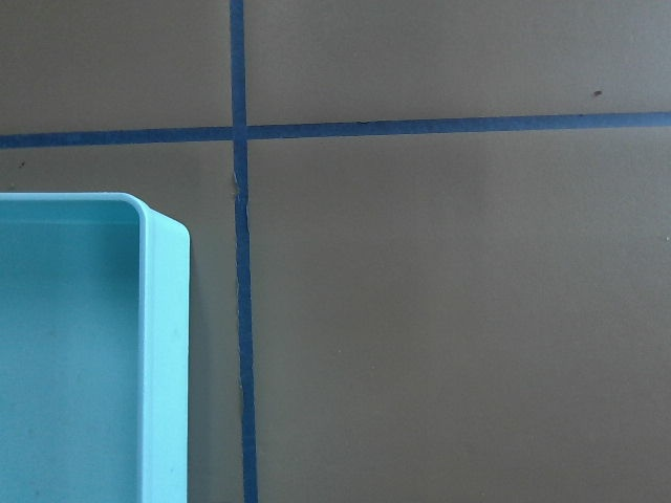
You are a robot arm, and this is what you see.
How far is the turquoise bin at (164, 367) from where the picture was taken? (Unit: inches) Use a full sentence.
The turquoise bin at (164, 367) appears at a camera distance of 11.3 inches.
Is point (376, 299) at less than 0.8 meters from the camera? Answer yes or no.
Yes
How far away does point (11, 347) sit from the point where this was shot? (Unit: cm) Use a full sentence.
Point (11, 347) sits 35.1 centimeters from the camera.
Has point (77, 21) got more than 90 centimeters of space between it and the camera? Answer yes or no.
No
